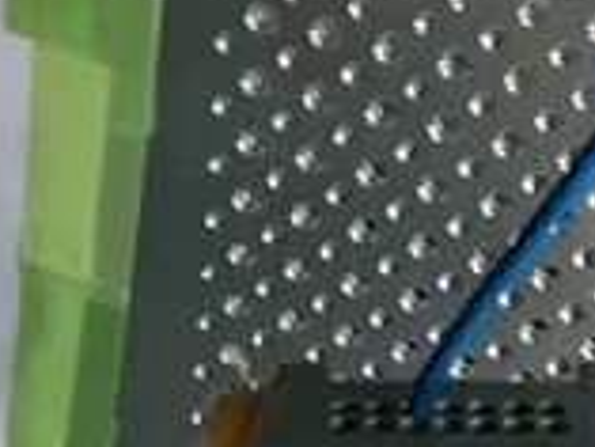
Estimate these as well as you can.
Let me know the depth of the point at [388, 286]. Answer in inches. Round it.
15

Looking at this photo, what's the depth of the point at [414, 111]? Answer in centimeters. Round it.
34

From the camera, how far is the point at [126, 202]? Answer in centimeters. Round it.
39

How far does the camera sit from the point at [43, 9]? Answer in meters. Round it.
0.37

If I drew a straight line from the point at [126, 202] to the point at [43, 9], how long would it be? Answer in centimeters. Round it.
7

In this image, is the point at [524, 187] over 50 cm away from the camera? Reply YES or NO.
NO.

